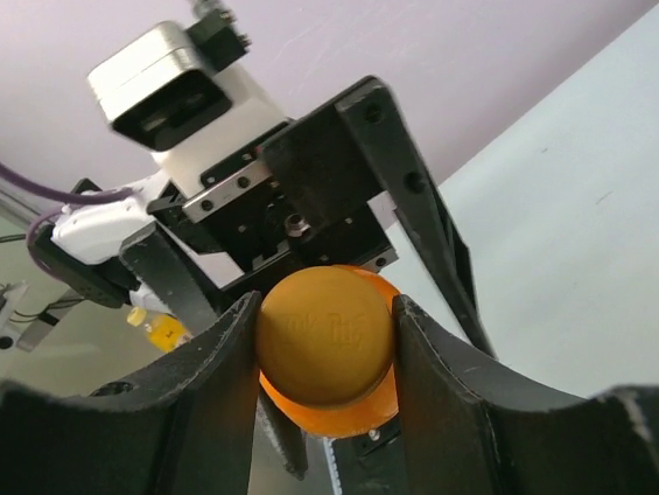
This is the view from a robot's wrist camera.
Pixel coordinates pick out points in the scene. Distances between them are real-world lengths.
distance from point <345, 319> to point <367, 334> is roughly 0.3 inches
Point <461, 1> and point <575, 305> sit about 19.0 inches from each other.
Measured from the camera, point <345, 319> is 4.9 inches away.
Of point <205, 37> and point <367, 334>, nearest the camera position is point <367, 334>.
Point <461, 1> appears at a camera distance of 27.2 inches.
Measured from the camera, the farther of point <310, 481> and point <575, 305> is point <310, 481>.
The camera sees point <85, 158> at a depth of 27.4 inches.
